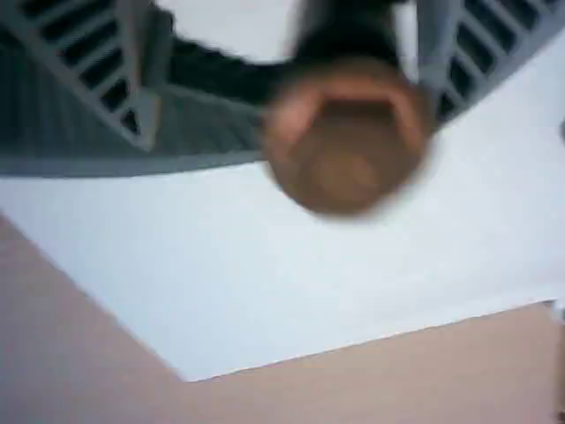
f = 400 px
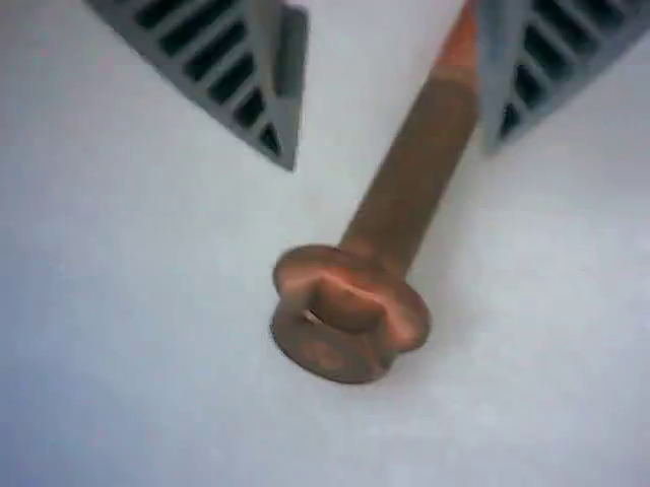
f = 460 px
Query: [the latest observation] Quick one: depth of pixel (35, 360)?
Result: Around 0.179 m
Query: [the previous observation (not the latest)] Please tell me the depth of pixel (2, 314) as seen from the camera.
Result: Around 0.235 m
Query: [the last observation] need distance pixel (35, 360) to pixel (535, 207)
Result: Around 0.198 m
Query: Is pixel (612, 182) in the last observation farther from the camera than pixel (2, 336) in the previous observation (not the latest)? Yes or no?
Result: No
